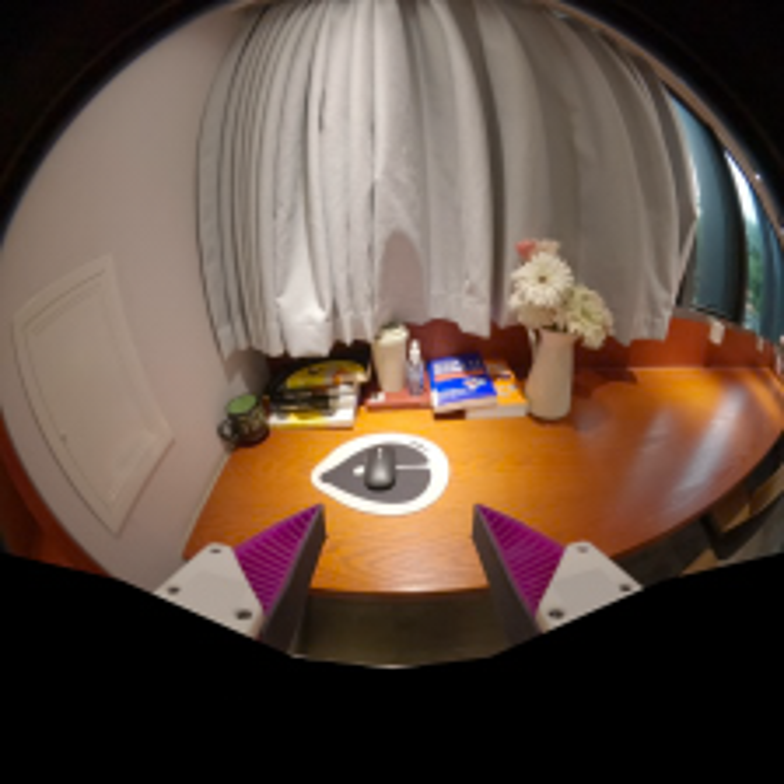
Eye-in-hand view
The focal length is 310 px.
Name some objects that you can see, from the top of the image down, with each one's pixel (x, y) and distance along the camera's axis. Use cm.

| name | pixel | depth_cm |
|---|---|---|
| white flower | [547, 246] | 49.5 |
| white flower | [544, 278] | 48.6 |
| white flower | [582, 313] | 48.9 |
| white flower | [533, 316] | 53.9 |
| white cup | [390, 344] | 68.5 |
| clear spray bottle | [414, 372] | 70.8 |
| white flower vase | [551, 379] | 61.7 |
| blue book | [456, 383] | 72.6 |
| orange book | [509, 390] | 70.5 |
| red book | [376, 400] | 74.7 |
| green mug | [246, 425] | 63.2 |
| black and white mouse pad | [421, 463] | 58.6 |
| black computer mouse | [379, 474] | 55.0 |

